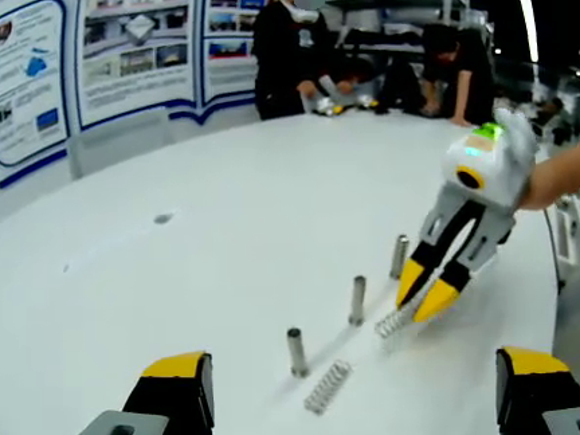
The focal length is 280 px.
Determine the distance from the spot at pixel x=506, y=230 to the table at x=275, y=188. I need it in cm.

44.7 cm

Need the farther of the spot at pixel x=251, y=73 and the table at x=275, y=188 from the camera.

the spot at pixel x=251, y=73

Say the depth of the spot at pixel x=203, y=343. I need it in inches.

10.4 in

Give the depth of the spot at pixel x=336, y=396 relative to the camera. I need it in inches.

8.0 in

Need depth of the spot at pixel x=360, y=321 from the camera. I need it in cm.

27.0 cm

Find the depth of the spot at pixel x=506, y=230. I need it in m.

0.193 m

